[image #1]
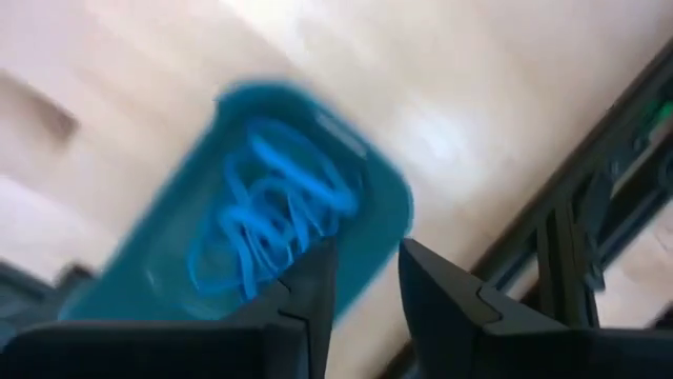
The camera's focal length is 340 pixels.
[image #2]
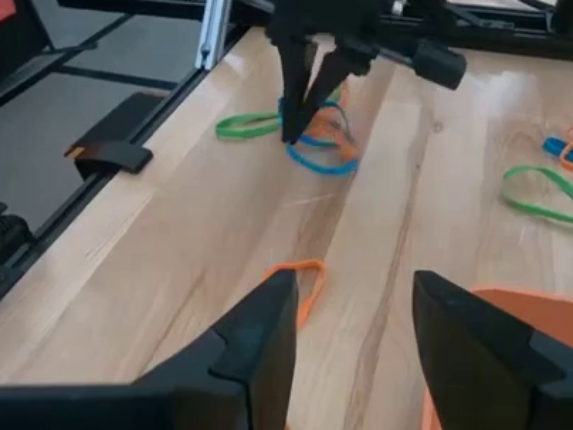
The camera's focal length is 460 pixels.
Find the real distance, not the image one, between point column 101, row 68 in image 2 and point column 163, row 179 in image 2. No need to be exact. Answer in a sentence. A string stretched from point column 101, row 68 in image 2 to point column 163, row 179 in image 2 would measure 206 centimetres.
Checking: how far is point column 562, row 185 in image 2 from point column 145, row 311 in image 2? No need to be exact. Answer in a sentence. Point column 562, row 185 in image 2 and point column 145, row 311 in image 2 sit about 30 centimetres from each other.
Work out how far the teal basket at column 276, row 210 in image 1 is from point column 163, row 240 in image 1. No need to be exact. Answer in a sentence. Measured in 3D, the distance from the teal basket at column 276, row 210 in image 1 to point column 163, row 240 in image 1 is 7 centimetres.
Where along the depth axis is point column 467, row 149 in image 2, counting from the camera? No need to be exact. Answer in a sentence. In camera coordinates, point column 467, row 149 in image 2 has a depth of 37 centimetres.
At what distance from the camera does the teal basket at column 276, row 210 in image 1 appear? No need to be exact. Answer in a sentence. Along the camera's viewing axis, the teal basket at column 276, row 210 in image 1 is 19 centimetres out.
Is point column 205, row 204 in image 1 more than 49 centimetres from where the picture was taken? Nope
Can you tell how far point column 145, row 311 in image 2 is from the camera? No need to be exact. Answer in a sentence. Point column 145, row 311 in image 2 lies at roughly 28 centimetres from the camera.
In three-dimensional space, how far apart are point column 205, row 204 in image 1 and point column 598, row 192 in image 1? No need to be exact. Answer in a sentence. Going straight from point column 205, row 204 in image 1 to point column 598, row 192 in image 1 covers 25 centimetres.
